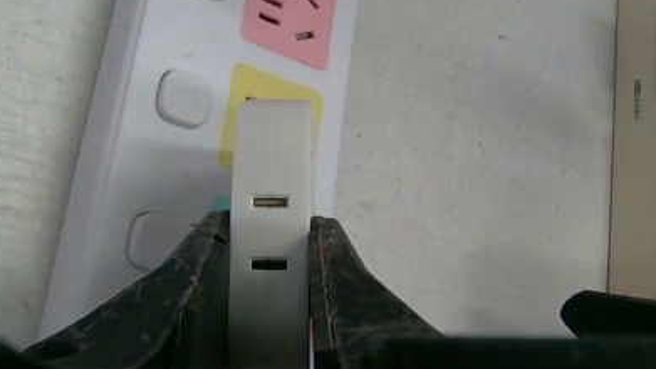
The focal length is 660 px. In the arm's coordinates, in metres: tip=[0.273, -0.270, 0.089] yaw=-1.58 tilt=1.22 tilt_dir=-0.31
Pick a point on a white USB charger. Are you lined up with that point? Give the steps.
White USB charger: pixel (274, 150)
Spot straight below the gripper: (176, 246)
Offset right in the image: about -0.009 m (as if seen from straight overhead; perspective puts the point's pixel right of the landing spot)
Offset up in the image: about 0.016 m
Image right, in the arm's axes = (cos(yaw), sin(yaw)) = (cos(-1.58), sin(-1.58)) = (-0.009, -1.000)
Image up, in the arm's axes = (-sin(yaw), cos(yaw)) = (1.000, -0.009)
Move = offset right * image right + offset up * image up = -0.009 * (-0.009, -1.000) + 0.016 * (1.000, -0.009) = (0.016, 0.009) m
Goal = tip + move = (0.273, -0.270) + (0.016, 0.009) = (0.289, -0.261) m
Distance to move = sqrt(0.016^2 + 0.009^2) = 0.018 m
Lined up (within 0.02 m)? 0.018 < 0.02, so yes
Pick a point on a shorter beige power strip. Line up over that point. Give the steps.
Shorter beige power strip: pixel (636, 101)
Spot straight below the gripper: (176, 246)
Offset right in the image: about 0.281 m
Offset up in the image: about 0.098 m
Image right, in the arm's axes = (cos(yaw), sin(yaw)) = (cos(-1.58), sin(-1.58)) = (-0.009, -1.000)
Image up, in the arm's axes = (-sin(yaw), cos(yaw)) = (1.000, -0.009)
Move = offset right * image right + offset up * image up = 0.281 * (-0.009, -1.000) + 0.098 * (1.000, -0.009) = (0.095, -0.282) m
Goal = tip + move = (0.273, -0.270) + (0.095, -0.282) = (0.368, -0.552) m
Distance to move = sqrt(0.095^2 + (-0.282)^2) = 0.298 m
Already lined up (within 0.02 m)? 0.298 >= 0.02, so no
